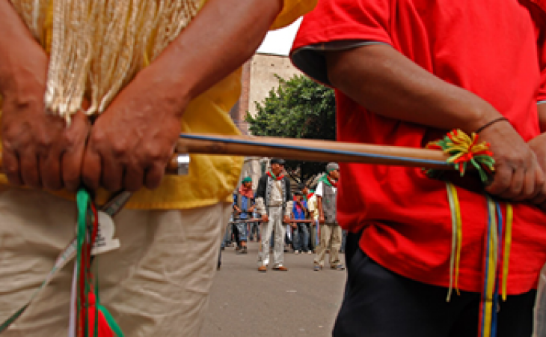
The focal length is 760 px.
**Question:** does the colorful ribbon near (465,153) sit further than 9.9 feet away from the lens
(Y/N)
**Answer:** N.

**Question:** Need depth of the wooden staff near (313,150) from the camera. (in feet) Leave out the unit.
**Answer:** 3.9

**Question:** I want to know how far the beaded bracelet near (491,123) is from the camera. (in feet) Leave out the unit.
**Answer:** 4.3

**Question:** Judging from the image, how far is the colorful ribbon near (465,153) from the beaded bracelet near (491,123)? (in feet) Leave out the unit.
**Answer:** 0.3

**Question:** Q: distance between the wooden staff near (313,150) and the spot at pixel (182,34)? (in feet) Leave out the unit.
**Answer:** 0.9

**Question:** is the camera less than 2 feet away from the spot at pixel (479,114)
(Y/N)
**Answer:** N.

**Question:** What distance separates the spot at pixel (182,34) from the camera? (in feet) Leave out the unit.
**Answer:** 3.7

